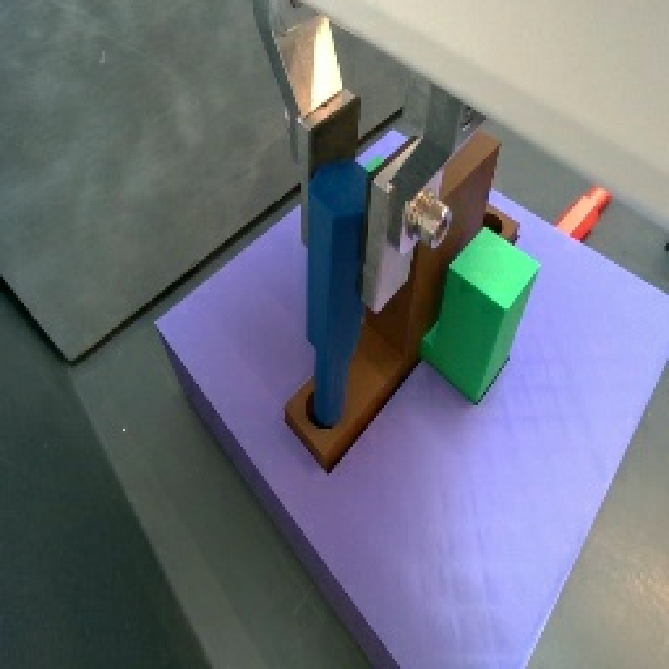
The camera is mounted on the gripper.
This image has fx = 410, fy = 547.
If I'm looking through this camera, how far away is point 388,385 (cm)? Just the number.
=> 21.5
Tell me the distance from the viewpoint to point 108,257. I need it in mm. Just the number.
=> 316
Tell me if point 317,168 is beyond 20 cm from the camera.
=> No.
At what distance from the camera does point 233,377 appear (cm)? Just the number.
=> 23.0
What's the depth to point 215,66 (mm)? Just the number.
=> 358
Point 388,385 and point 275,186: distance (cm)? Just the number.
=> 22.6
